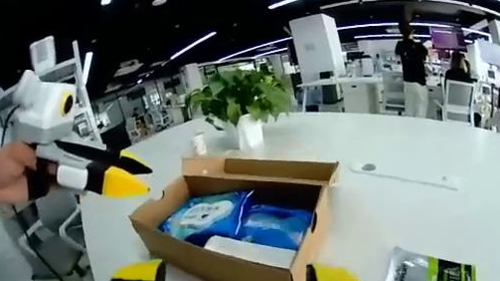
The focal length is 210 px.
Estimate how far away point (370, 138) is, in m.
0.604
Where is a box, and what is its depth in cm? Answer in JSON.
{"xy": [283, 183], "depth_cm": 31.7}
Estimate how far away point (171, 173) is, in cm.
72.5
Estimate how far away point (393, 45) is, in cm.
399.3
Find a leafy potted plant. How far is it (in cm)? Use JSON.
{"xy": [238, 99], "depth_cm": 66.0}
